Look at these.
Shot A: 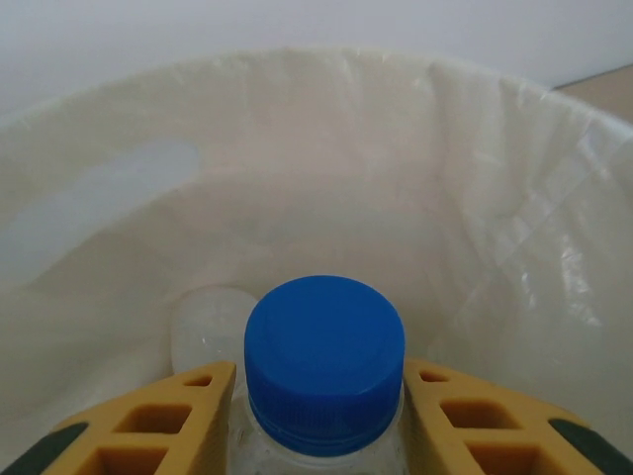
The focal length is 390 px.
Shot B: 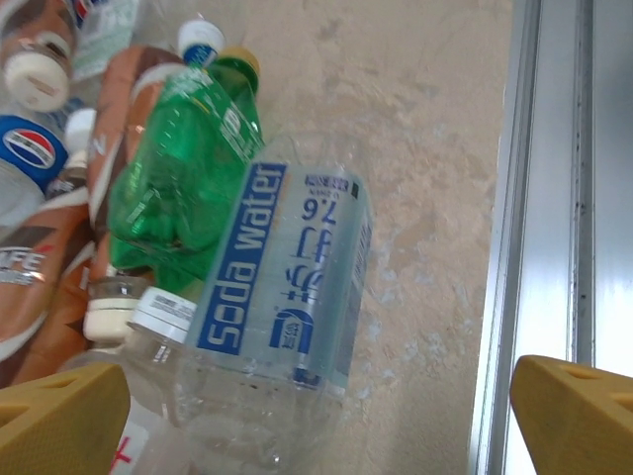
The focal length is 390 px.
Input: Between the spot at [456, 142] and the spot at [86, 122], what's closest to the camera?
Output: the spot at [456, 142]
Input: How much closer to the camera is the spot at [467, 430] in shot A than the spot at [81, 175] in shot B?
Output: 7 inches
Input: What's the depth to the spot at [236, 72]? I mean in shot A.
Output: approximately 5 inches
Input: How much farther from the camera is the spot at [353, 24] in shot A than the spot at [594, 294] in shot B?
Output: 8 inches
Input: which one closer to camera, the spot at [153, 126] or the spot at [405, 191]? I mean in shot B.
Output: the spot at [153, 126]
